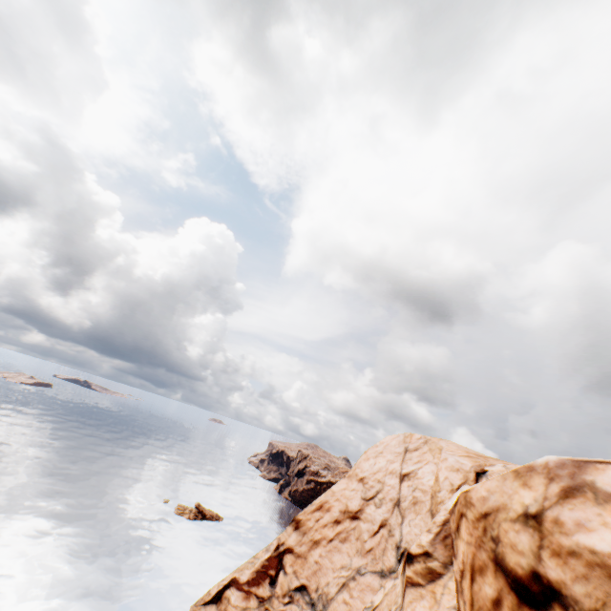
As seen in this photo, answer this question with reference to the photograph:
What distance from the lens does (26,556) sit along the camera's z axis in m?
37.0

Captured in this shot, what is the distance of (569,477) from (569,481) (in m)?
0.12

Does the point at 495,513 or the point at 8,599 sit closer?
the point at 495,513

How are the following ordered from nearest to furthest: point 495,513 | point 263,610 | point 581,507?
point 581,507 < point 495,513 < point 263,610

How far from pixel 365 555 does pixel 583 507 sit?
3560cm

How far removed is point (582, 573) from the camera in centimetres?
822

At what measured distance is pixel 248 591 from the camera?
3747 centimetres

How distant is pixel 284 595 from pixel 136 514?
3394cm

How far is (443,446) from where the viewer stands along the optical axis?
134 feet

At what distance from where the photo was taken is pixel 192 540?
176 ft

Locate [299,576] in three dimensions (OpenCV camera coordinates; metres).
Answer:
(-0.81, 35.16, 39.69)

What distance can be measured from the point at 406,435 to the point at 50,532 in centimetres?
5339

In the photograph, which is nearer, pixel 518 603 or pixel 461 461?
pixel 518 603

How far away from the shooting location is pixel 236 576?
38.5 meters

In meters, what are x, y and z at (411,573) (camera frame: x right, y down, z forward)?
(5.79, 14.57, 16.62)

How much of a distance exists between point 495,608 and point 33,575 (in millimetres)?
48751

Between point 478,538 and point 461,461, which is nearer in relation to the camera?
point 478,538

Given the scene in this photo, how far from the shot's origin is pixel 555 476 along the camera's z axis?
10016 millimetres

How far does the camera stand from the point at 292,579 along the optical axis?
3981cm

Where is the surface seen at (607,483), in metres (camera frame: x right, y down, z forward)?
(8.91, 5.25, 9.01)

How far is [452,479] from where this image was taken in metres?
32.1

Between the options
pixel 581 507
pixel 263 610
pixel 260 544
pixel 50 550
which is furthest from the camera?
pixel 260 544

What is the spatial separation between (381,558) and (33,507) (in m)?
53.2
